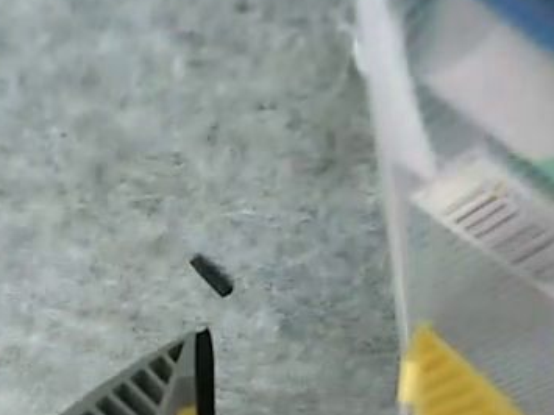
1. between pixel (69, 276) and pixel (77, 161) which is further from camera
pixel (69, 276)
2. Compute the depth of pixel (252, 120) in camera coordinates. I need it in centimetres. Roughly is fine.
12 centimetres
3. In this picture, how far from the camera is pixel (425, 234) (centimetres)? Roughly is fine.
14 centimetres
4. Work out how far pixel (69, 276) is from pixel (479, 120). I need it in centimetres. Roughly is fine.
9 centimetres
